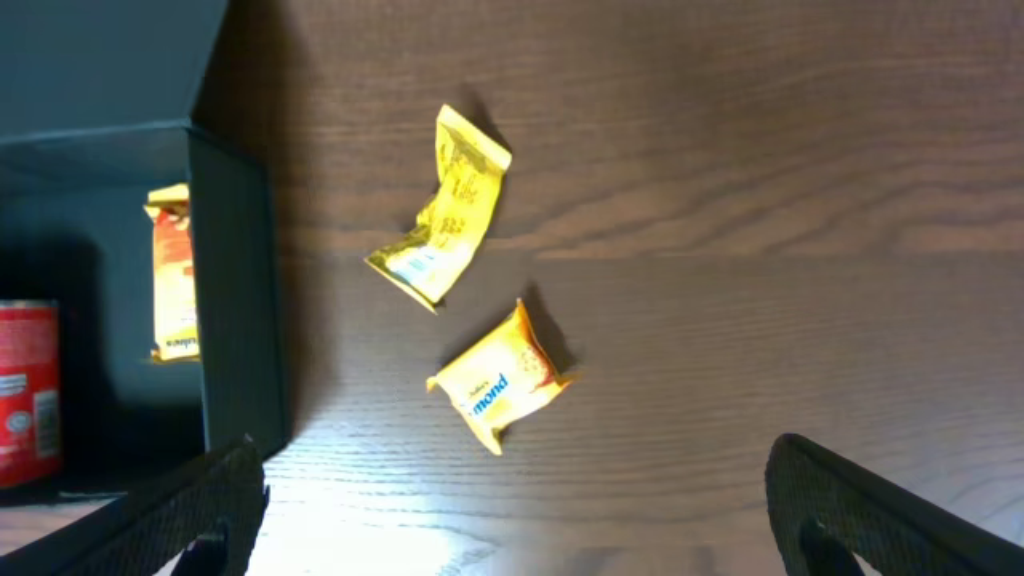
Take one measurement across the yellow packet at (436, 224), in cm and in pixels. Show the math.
True span ≈ 10.5 cm
Endpoints: (404, 289), (482, 133)
Span in the image = sqrt((482 - 404)^2 + (289 - 133)^2) = 174 px
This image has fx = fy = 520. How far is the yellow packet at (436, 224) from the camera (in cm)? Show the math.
Distance from the camera = focal length * true span / span in the image = 520 * 10.5 / 174 = 31.4 cm
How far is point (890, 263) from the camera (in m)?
0.324
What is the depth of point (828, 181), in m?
0.326
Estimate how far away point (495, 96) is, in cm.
33.1
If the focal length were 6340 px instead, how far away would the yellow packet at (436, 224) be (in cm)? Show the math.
Distance from the camera = focal length * true span / span in the image = 6340 * 10.5 / 174 = 382.6 cm
